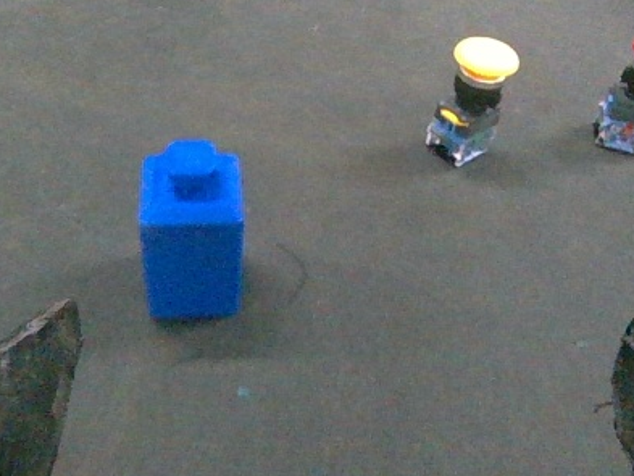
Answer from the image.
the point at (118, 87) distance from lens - 46.6 centimetres.
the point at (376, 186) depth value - 41.8 centimetres.
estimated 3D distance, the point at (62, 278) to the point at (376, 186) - 19.7 centimetres.
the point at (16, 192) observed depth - 38.1 centimetres.
